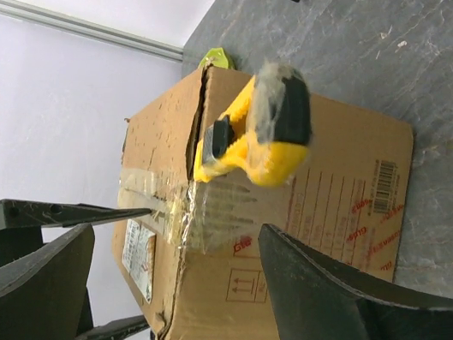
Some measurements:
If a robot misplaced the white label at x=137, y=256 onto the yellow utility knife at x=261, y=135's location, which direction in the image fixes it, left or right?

left

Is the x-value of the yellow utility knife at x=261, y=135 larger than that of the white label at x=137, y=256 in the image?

yes

